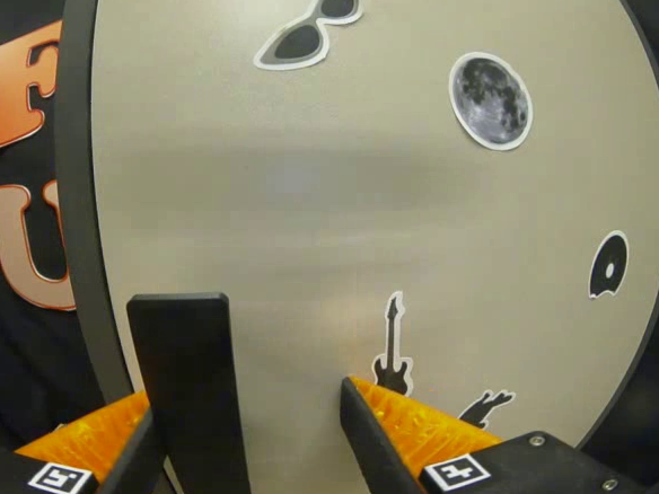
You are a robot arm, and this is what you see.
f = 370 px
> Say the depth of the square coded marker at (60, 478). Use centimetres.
5.5
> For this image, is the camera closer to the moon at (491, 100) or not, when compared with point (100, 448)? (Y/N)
N
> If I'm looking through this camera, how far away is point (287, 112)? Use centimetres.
12.1
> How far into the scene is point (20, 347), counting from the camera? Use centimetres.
55.4
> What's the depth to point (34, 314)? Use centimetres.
54.9
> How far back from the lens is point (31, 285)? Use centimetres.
53.6
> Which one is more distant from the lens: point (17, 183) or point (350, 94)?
point (17, 183)
